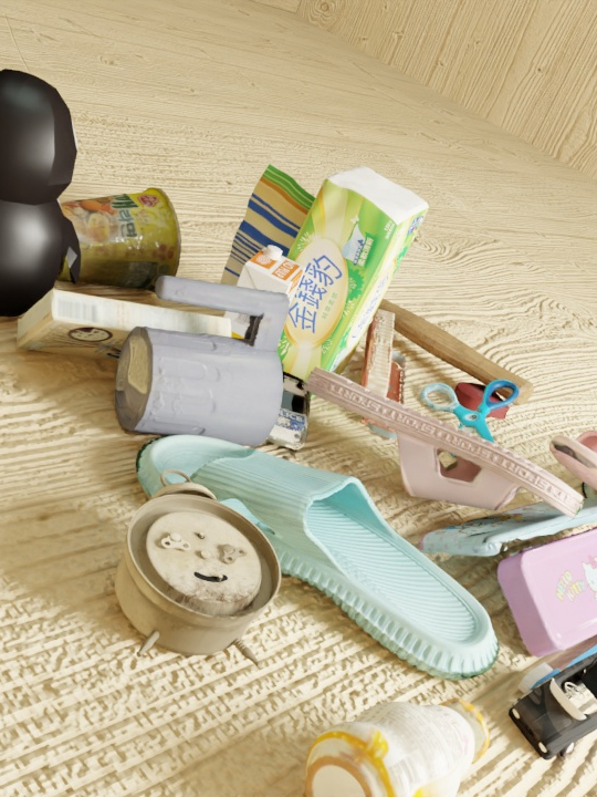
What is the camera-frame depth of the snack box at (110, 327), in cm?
80.2
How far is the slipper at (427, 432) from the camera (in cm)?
80.8
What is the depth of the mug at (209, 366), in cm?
75.7
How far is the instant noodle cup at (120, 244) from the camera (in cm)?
93.6
